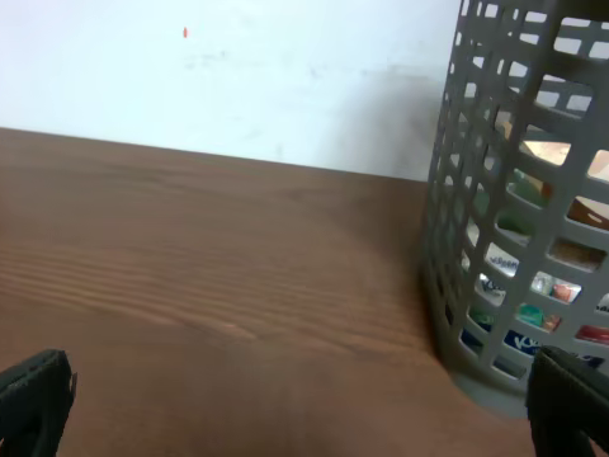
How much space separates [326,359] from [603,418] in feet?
0.84

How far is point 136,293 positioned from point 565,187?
1.037ft

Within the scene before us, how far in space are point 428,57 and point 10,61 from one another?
60.0 cm

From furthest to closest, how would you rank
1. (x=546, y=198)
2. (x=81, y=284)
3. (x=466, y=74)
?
(x=81, y=284)
(x=466, y=74)
(x=546, y=198)

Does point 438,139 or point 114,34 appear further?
point 114,34

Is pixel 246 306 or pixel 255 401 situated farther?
pixel 246 306

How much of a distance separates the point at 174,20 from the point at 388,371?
1.665ft

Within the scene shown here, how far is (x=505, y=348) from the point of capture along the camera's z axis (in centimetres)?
26.3

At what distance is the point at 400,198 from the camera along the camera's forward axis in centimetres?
57.6

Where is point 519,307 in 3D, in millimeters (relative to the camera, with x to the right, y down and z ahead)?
(121, 45, 245)

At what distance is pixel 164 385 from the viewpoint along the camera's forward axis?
277 millimetres

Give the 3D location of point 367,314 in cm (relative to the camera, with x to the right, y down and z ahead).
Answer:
(5.4, 7.6, 37.0)

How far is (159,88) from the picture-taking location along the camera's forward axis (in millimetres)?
586

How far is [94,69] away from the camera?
576 millimetres

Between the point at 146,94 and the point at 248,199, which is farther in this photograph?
the point at 146,94

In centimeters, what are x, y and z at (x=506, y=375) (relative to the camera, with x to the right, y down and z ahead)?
(12.8, 9.4, 27.4)

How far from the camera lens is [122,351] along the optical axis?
296 millimetres

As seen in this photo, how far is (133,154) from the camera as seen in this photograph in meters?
0.60

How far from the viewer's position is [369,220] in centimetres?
51.7

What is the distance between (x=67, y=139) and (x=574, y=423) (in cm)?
70.5

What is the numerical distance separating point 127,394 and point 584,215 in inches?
11.32

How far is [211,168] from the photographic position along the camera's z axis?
58.9 cm

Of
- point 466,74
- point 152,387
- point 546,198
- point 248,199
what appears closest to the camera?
point 546,198
